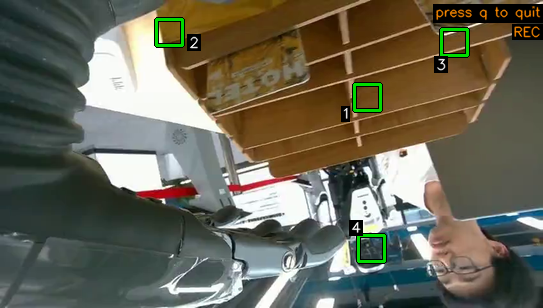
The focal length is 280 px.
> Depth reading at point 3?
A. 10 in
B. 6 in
B.
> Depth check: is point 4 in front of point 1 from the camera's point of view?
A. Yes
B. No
B.
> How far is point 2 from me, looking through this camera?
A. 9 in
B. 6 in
B.
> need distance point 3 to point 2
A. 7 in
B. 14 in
A.
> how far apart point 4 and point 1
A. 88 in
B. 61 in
A.
